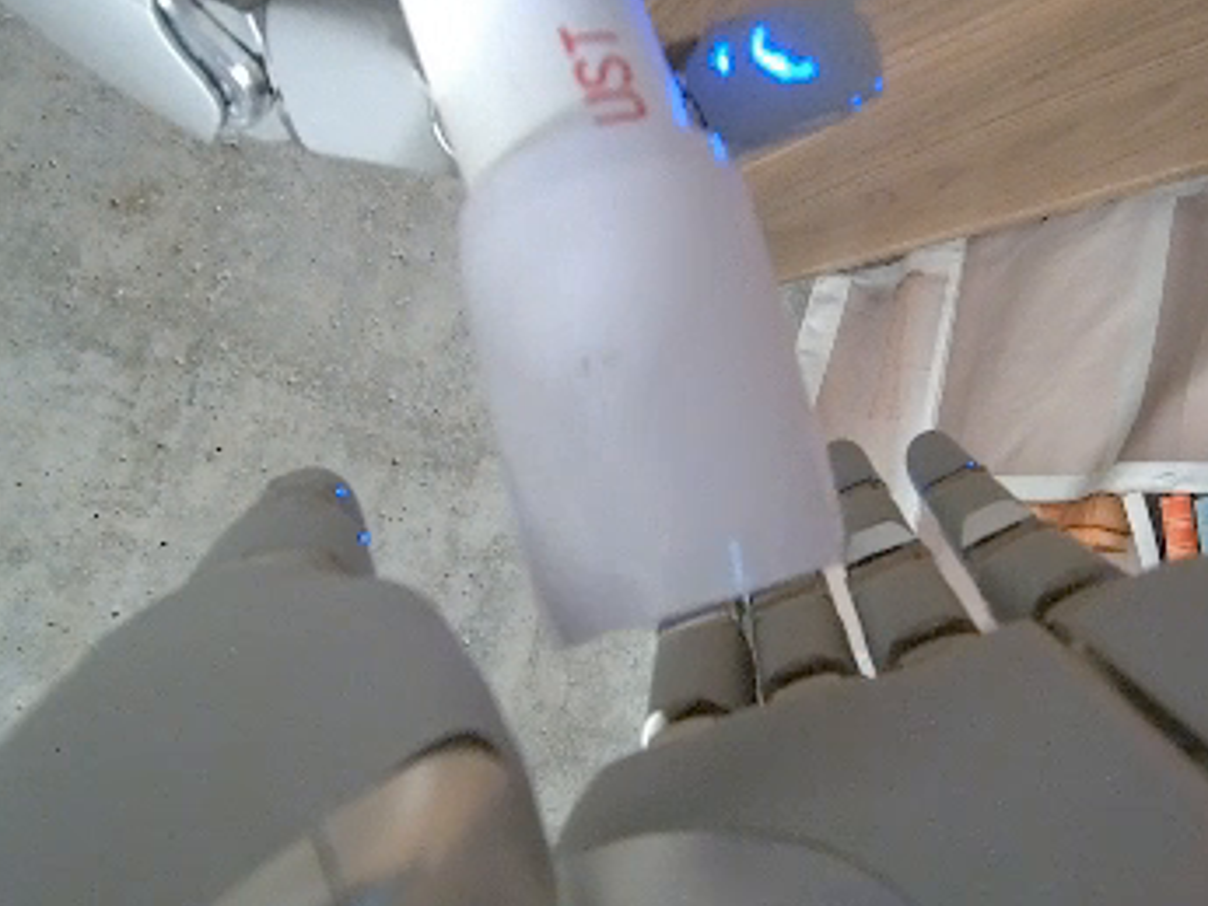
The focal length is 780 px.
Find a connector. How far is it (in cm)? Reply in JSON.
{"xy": [611, 337], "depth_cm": 7.5}
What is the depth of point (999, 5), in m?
0.44
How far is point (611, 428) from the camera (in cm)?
7.4
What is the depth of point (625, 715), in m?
0.86
